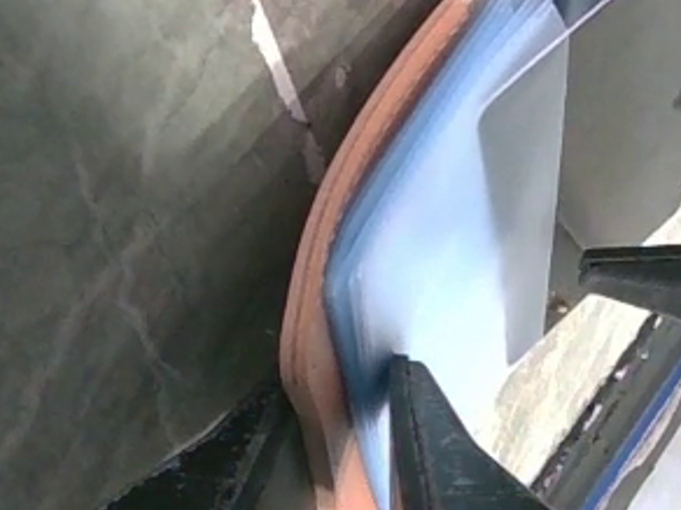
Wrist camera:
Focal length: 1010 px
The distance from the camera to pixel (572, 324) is 10.3 inches.
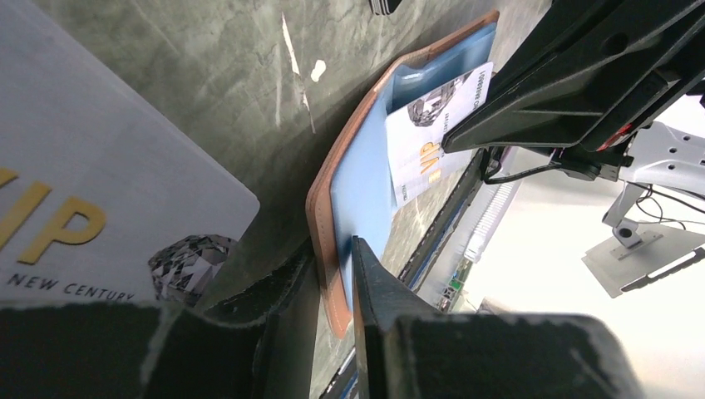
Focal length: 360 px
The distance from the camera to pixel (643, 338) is 69.1 inches.
